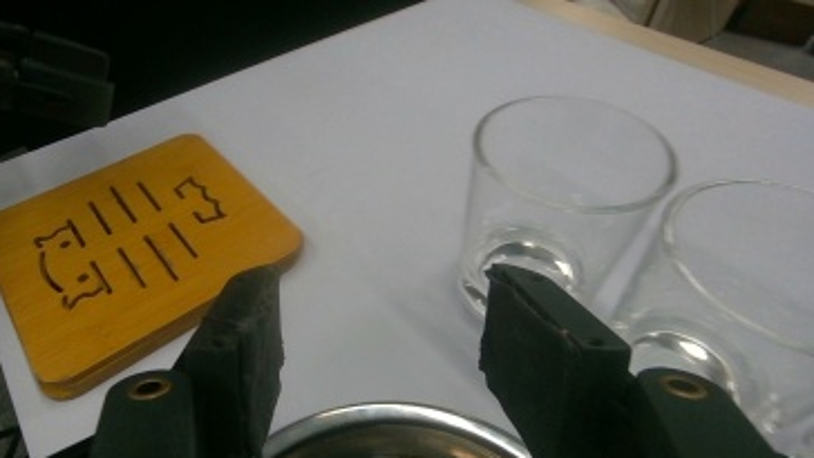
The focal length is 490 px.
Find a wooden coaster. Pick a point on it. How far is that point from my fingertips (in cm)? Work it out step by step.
Where the fingertips would meet: pixel (378, 297), depth ~ 11.2 cm
Wooden coaster: pixel (115, 253), depth ~ 26.3 cm
Ahead = object depth - fingertip depth = 26.3 - 11.2 = 15.1 cm
Right of the fingertips ~ -13.1 cm
Down from the fingertips ~ -1.5 cm
Distance = sqrt(ahead**2 + right**2 + down**2) = sqrt(15.1**2 + (-13.1)**2 + (-1.5)**2) = 20.0 cm
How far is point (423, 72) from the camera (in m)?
0.388
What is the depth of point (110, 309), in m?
0.239
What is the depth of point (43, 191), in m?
0.311
